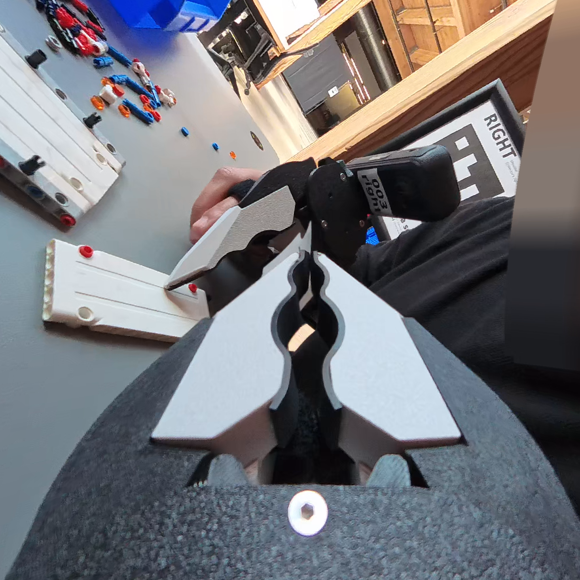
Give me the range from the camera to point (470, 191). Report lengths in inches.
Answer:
Roughly 22.8 inches from the viewpoint.
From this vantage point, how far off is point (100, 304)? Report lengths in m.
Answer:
Maybe 0.151 metres.
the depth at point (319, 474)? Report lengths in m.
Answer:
It's 0.254 metres away.
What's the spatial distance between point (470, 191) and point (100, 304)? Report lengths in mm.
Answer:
Looks like 636 millimetres.
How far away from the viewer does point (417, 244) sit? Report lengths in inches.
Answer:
15.6 inches or so.
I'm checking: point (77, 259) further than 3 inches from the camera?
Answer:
yes
